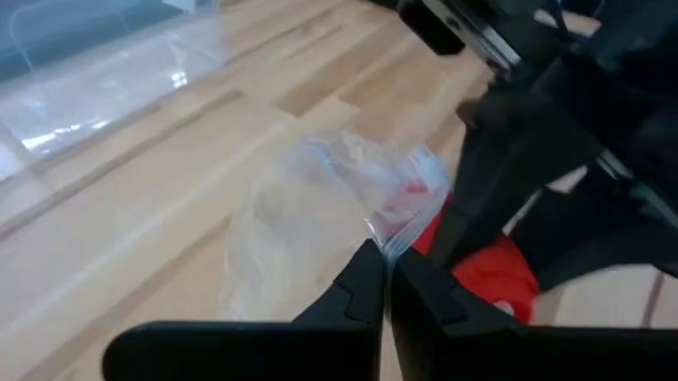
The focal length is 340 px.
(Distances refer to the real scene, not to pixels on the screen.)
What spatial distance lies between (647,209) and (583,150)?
41 mm

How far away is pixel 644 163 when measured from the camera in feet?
0.41

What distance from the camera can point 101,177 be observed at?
0.929ft

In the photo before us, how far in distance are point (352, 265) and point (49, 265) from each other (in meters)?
0.25

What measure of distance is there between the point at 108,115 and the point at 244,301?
242 millimetres

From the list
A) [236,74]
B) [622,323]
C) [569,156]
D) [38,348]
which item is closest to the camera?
[569,156]

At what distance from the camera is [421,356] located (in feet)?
0.21

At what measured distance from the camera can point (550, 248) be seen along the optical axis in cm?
14.4

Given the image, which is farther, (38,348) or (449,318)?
(38,348)

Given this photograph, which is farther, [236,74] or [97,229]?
[236,74]

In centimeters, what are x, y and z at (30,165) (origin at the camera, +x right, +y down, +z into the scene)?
(-26.4, -2.4, 28.6)

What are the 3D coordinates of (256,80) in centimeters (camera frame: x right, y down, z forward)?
(-9.6, -12.7, 38.4)

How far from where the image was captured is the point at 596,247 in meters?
0.14

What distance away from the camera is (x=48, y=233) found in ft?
0.81

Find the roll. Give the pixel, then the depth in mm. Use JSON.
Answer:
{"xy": [489, 277], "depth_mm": 139}

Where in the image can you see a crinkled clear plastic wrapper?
(317, 221)

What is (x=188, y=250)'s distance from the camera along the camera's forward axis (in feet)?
0.81

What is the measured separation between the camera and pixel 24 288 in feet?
0.72

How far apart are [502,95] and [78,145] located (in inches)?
13.59
